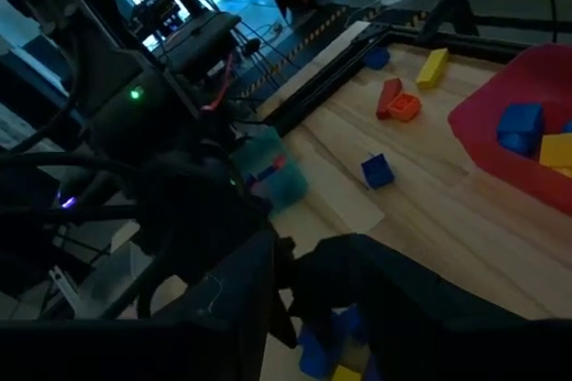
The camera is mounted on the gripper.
Looking at a see-through print of this image from behind, is the blue cube at 521,123 to the left or right of the orange cube at 404,107?
Options: left | right
left
Which of the image's two halves, right or left, should you print if you want the blue cube at 521,123 in the print?
Options: left | right
right
